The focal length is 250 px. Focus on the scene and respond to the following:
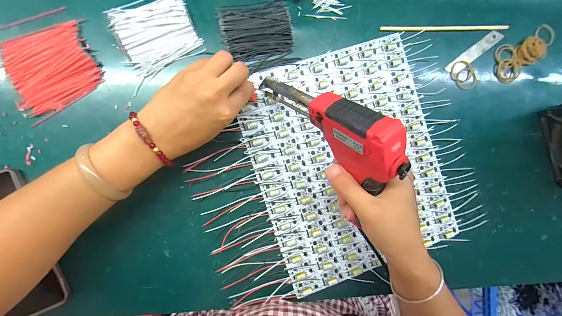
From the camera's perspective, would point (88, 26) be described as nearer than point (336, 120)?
No

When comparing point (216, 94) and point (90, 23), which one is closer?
point (216, 94)

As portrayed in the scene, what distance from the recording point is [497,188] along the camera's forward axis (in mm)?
357

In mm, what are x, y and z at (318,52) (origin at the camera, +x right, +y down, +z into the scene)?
(49, -139, 327)

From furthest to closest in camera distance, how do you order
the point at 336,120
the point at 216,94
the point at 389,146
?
the point at 216,94 → the point at 336,120 → the point at 389,146

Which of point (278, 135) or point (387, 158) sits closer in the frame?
point (387, 158)

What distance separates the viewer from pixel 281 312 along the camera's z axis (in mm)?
257

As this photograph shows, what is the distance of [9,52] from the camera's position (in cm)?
28.3

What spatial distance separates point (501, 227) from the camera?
0.359 metres

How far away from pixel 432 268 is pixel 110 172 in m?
0.326

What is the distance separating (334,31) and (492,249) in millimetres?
378

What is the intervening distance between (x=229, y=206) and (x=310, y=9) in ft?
0.906

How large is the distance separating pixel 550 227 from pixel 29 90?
706 mm

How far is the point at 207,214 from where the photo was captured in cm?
31.3

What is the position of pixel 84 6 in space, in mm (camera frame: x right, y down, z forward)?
(-233, -180, 295)

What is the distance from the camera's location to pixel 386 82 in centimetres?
33.5

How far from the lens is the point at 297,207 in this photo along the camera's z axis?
32.5cm

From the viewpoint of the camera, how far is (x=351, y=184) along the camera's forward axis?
22.9cm

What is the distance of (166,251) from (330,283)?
0.692ft

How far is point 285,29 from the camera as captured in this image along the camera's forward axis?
0.315 metres

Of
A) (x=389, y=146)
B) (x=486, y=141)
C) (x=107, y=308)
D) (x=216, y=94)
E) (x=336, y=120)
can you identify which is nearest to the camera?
(x=389, y=146)

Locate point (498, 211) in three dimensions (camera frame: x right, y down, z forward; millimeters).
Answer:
(313, 78, 358)

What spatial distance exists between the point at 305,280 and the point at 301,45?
307 millimetres
